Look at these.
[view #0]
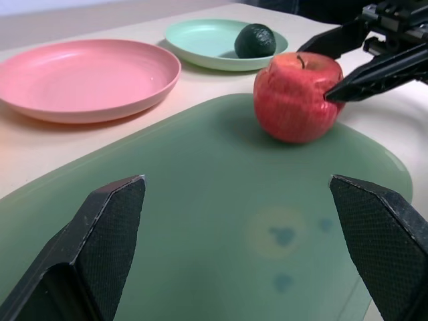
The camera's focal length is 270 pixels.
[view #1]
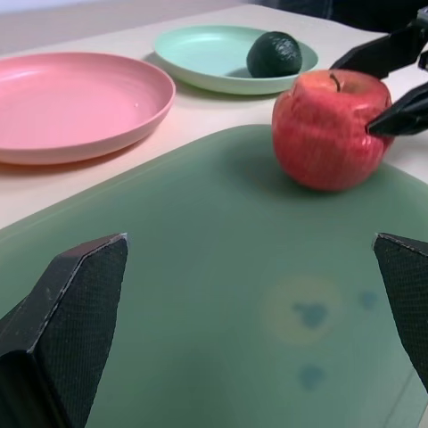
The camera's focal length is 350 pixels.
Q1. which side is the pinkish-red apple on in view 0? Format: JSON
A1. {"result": "right"}

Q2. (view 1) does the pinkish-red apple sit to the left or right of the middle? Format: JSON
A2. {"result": "right"}

